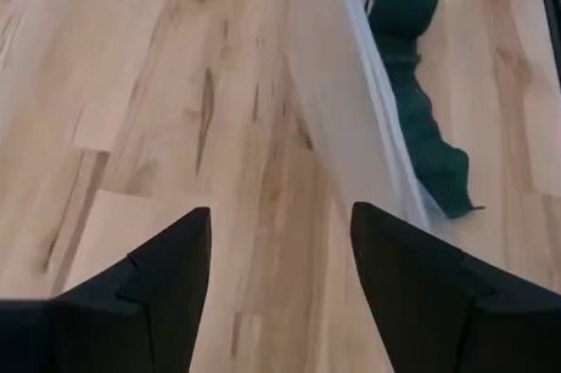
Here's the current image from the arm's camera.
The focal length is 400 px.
State the lateral offset of the dark green bandage with respect to the gripper tips. Use a full sentence.
Measured left/right from the fingertips, the dark green bandage sits 129 mm to the right.
Determine if the end effector, advanced 100 mm along its pointing direction, would still be short of the dark green bandage.
Yep.
